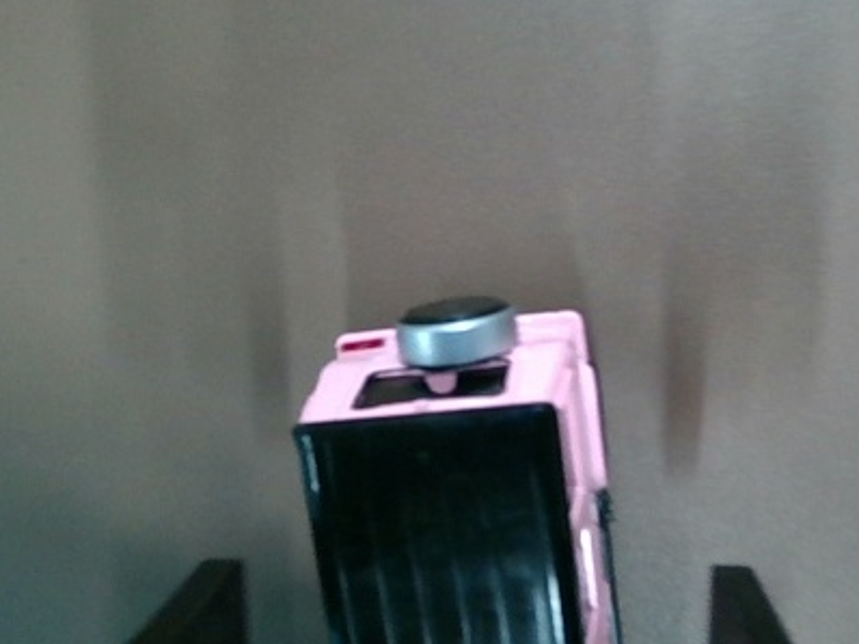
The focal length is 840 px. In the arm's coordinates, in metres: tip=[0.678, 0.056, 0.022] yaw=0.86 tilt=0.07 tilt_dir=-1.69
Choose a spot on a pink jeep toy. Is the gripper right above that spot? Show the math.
Pink jeep toy: at (462, 582)
Spot straight below the gripper: (485, 586)
Offset right in the picture ≈ 0.001 m
Offset up in the picture ≈ 0.019 m
Picture right, in the arm's axes = (cos(yaw), sin(yaw)) = (cos(0.86), sin(0.86)) = (0.652, 0.758)
Picture up, in the arm's axes = (-sin(yaw), cos(yaw)) = (-0.758, 0.652)
Move = offset right * picture right + offset up * picture up = 0.001 * (0.652, 0.758) + 0.019 * (-0.758, 0.652) = (-0.014, 0.013) m
Target = tip + move = (0.678, 0.056) + (-0.014, 0.013) = (0.664, 0.069) m
Length of the move = sqrt((-0.014)^2 + 0.013^2) = 0.019 m
Lined up (within 0.02 m)? 0.019 < 0.02, so yes
